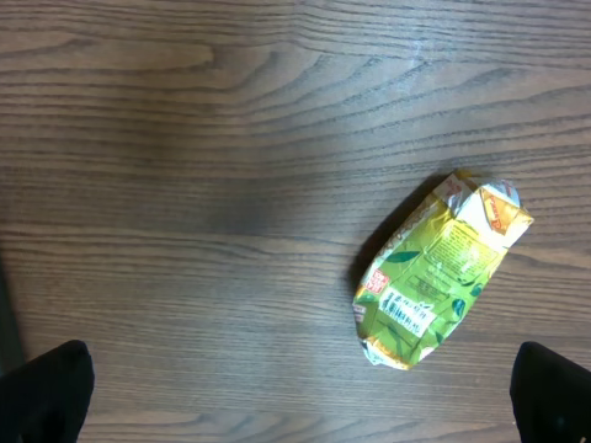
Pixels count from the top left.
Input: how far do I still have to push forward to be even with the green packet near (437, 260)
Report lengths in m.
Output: 0.138 metres
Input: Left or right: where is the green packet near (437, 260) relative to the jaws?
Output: right
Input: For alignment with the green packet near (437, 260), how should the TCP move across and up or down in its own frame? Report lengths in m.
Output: right: 0.087 metres / down: 0.055 metres
